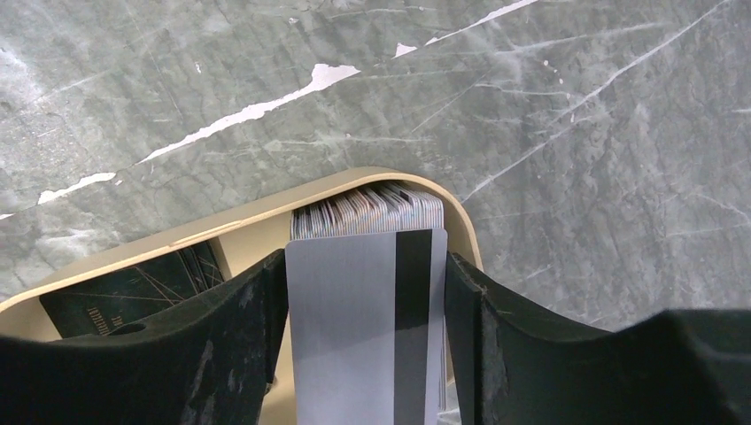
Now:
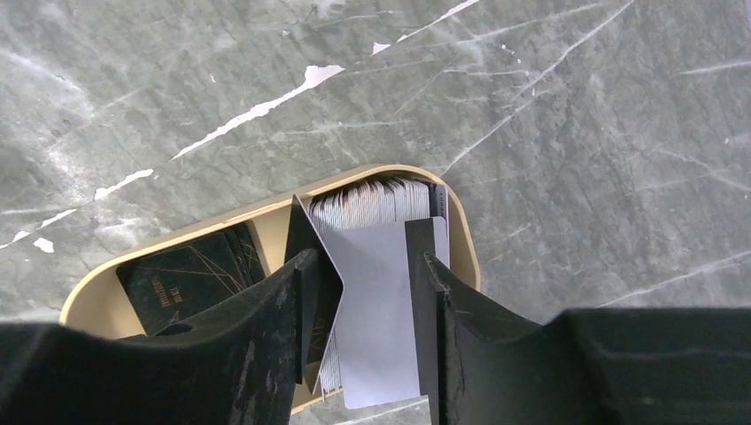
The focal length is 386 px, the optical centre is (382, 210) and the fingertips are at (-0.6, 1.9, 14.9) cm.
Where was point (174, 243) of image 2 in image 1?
[125, 265]
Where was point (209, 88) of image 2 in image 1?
[193, 80]
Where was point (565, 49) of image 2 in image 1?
[613, 72]
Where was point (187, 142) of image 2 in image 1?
[160, 144]
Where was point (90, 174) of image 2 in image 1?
[34, 173]
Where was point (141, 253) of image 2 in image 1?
[82, 278]
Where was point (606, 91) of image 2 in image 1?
[651, 124]
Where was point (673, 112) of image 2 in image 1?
[718, 153]
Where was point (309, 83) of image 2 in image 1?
[316, 85]
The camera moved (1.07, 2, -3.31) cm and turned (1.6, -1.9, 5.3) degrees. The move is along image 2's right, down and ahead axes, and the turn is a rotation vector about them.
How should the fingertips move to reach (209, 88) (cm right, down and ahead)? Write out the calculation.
In image 1: (193, 80)
Lens distortion: small
Corrected for the turn = (193, 80) rotated by (-1.6, 1.9, -5.3) degrees = (200, 111)
Parallax in y = 111 - 88 = 23 px
Pixels from centre = 111 - 210 = -99 px
Depth = (focal length * move down - pixels from centre * move ahead) / parallax = (386 * 2 - (-99) * (-3.31)) / 23 = (772 - 327.69) / 23 = 444.31 / 23 = 19.3 cm
Right of the camera = (x - centre x) * depth / focal length = (209 - 382) * 19.3 / 386 = -8.7 cm
Down from the camera = (y - centre y) * depth / focal length = (88 - 210) * 19.3 / 386 = -6.1 cm
From the fingertips = (right, down, depth) - fingertips = (-8.7, -6.1, 19.3) - (-0.6, 1.9, 14.9) = (-8.1, -8.0, 4.4) cm
Would closing now pinch that exact spot? no
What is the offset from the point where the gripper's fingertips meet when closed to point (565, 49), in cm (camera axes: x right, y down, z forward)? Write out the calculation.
In image 1: (613, 72)
Lens distortion: small
Corrected for the turn = (613, 72) rotated by (-1.6, 1.9, -5.3) degrees = (615, 60)
Parallax in x = 615 - 565 = 50 px
Pixels from centre = 615 - 382 = 233 px
Depth = (focal length * move right - pixels from centre * move ahead) / parallax = (386 * 1.07 - 233 * (-3.31)) / 50 = (413.02 - (-771.23)) / 50 = 1184.25 / 50 = 23.7 cm
Right of the camera: about 11.3 cm
Down from the camera: about -10.0 cm
From the fingertips = (right, down, depth) - fingertips = (11.3, -10.0, 23.7) - (-0.6, 1.9, 14.9) = (11.9, -11.9, 8.8) cm
Would closing now pinch that exact spot? no
